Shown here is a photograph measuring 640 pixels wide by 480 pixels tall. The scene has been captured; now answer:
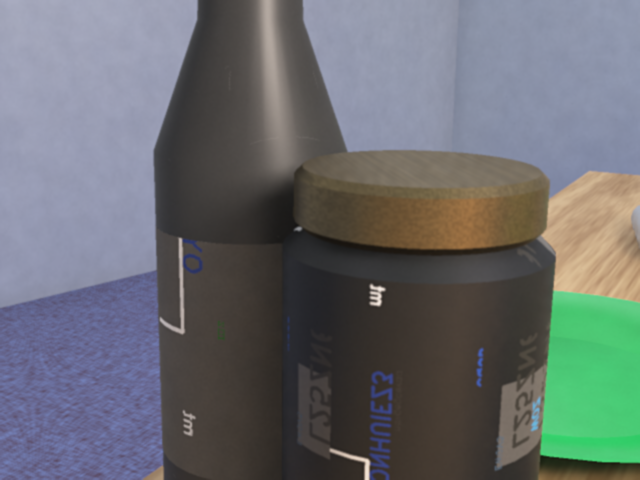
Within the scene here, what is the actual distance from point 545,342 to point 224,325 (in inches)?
3.71

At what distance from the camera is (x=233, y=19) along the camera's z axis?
251 millimetres

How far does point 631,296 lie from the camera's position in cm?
59.7

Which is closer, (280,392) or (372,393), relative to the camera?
(372,393)

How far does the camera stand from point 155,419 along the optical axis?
6.516ft

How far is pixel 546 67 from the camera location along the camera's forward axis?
406.2cm

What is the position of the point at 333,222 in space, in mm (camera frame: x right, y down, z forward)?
(3, -4, 198)

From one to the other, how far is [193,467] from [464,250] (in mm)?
128

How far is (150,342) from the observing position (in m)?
2.461

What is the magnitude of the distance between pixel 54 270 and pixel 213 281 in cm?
273.3

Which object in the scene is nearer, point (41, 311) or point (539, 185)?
point (539, 185)

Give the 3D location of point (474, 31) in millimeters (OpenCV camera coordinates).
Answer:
(749, -1010, 4280)

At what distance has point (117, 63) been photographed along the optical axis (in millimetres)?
2905

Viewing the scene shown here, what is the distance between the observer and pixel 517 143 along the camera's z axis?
4228 millimetres

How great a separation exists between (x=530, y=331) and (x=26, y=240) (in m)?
2.738

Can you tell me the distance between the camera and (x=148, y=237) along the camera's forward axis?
10.247 ft

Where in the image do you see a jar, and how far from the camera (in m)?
(416, 318), 0.192 m

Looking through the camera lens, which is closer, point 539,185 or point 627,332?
point 539,185
